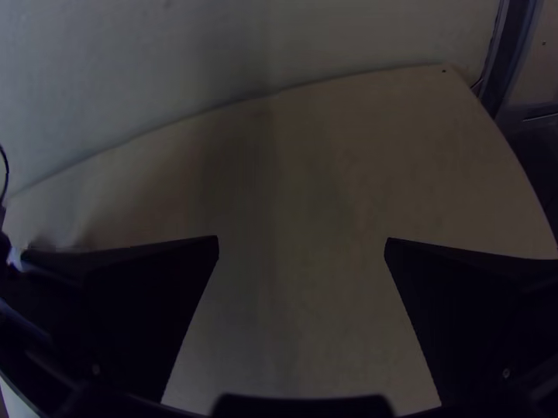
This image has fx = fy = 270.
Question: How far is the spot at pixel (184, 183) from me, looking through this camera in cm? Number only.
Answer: 33.2

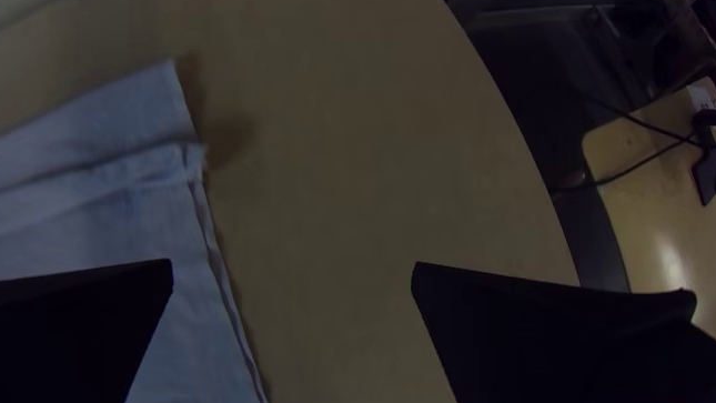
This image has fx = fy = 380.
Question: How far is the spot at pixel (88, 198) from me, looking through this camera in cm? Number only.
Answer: 25.8

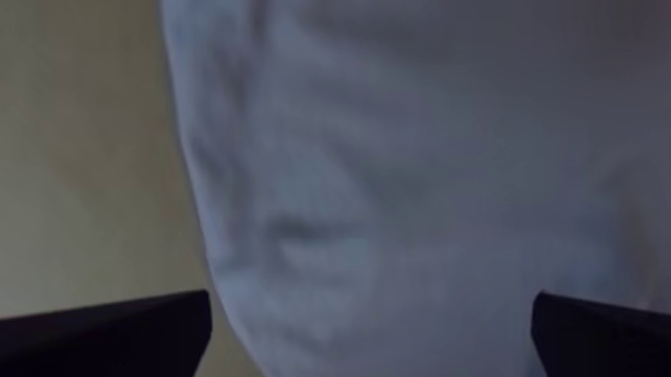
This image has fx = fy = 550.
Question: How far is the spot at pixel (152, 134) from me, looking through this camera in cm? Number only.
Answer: 19.9

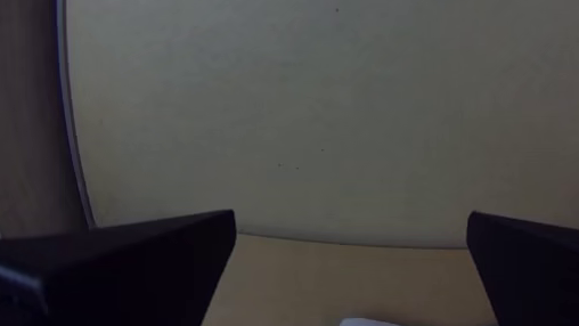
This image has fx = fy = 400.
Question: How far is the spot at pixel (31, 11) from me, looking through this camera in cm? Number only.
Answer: 47.1

